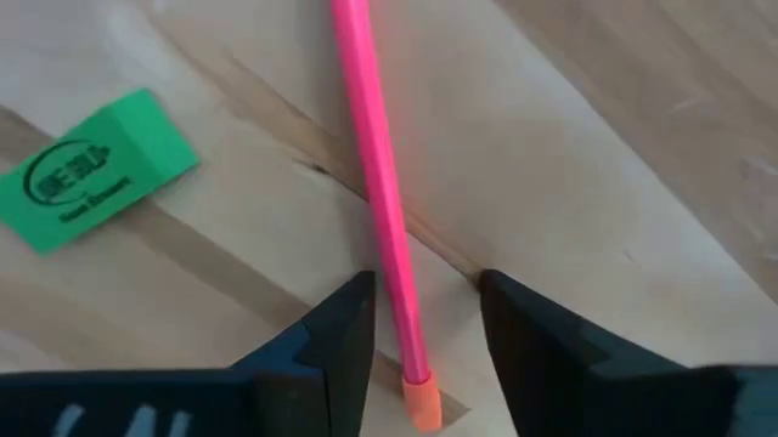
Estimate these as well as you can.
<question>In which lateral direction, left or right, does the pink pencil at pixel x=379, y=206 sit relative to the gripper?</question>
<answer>left</answer>
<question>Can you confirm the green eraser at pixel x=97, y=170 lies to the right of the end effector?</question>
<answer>no</answer>
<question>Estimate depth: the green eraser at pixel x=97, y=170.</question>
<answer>approximately 9.1 centimeters</answer>
